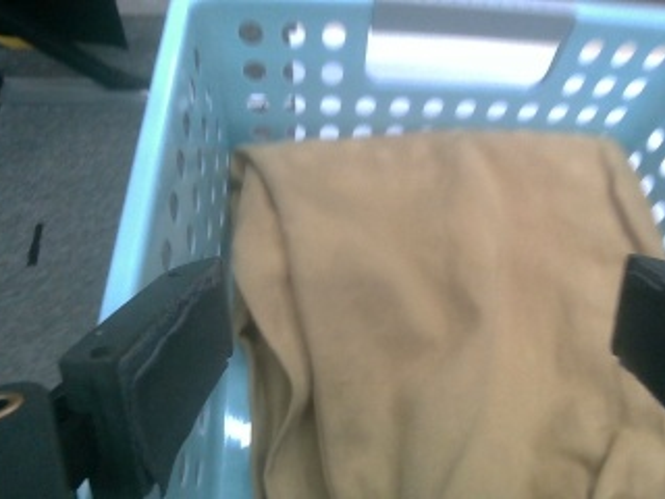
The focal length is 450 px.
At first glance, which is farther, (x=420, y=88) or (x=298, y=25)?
(x=420, y=88)

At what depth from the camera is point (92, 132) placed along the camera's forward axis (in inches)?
44.61

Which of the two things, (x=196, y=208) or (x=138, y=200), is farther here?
(x=196, y=208)

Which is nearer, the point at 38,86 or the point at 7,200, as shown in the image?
the point at 7,200

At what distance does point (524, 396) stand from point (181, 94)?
151mm

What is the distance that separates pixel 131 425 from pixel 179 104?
0.10m

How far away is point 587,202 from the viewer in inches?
7.38

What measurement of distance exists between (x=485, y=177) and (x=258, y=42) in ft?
0.34

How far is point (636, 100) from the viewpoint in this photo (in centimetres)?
19.4

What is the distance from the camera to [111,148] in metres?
1.11

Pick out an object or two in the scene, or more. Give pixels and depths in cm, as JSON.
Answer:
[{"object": "cloth", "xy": [456, 312], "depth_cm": 16.0}]

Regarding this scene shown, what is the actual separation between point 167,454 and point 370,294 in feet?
0.33

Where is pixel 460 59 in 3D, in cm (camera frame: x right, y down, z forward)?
(5.2, -7.8, 17.9)

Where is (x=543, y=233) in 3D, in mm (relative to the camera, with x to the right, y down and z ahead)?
(89, -7, 182)

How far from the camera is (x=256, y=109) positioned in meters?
0.19

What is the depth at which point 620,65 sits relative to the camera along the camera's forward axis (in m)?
0.18

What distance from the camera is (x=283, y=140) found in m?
0.21

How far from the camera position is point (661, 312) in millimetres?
76
